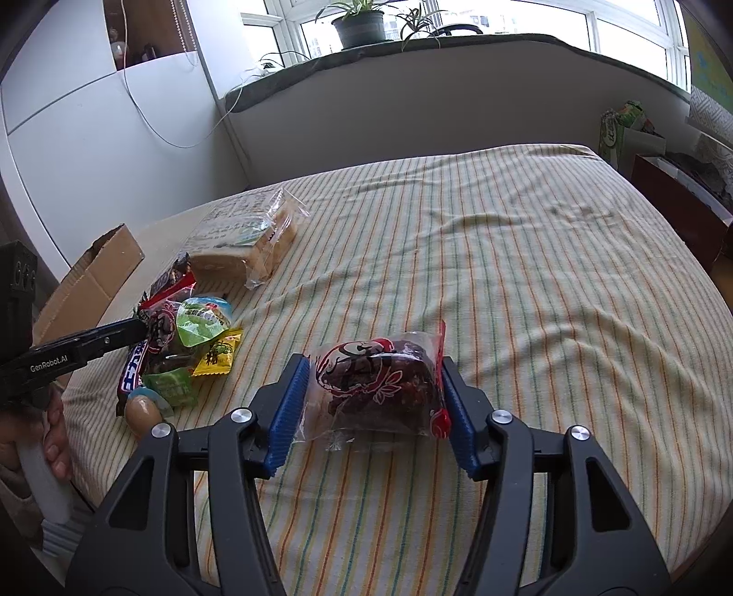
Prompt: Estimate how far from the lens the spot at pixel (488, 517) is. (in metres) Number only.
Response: 0.042

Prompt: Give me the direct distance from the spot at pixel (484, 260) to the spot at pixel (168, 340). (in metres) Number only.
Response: 0.210

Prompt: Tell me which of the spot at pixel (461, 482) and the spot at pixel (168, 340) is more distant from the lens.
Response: spot at pixel (168, 340)

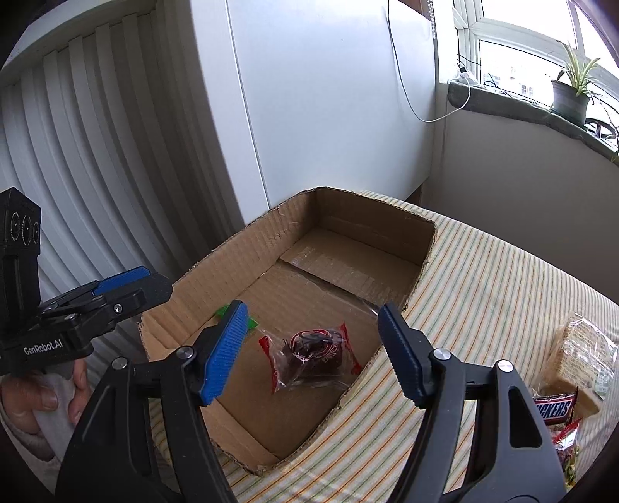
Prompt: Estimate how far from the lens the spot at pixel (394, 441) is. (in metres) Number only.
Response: 0.123

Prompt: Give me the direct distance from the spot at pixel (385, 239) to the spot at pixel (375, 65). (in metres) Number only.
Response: 0.292

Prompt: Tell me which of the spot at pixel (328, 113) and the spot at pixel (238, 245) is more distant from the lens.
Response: spot at pixel (328, 113)

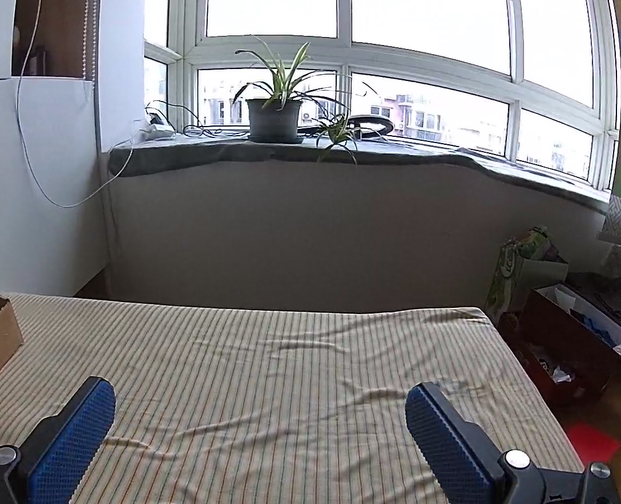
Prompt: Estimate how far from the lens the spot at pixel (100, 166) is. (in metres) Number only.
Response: 0.770

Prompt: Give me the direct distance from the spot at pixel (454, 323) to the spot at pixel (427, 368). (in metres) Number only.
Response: 0.115

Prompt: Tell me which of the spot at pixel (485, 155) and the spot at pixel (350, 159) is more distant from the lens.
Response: spot at pixel (485, 155)

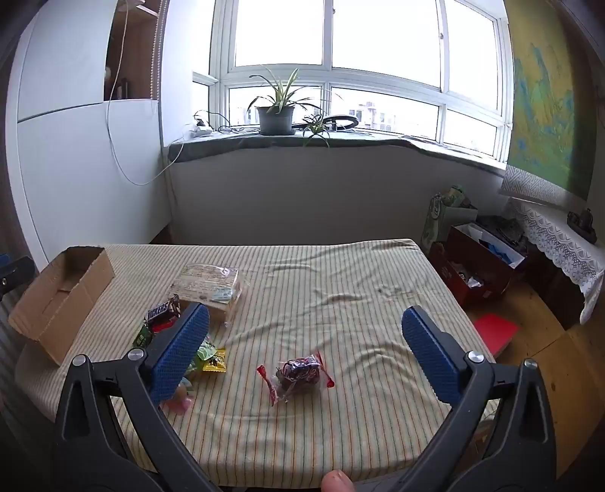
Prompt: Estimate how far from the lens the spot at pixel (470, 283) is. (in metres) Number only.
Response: 0.617

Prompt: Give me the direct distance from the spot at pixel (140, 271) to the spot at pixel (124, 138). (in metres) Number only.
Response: 0.460

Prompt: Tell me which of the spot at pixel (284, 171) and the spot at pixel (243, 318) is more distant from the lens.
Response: spot at pixel (284, 171)

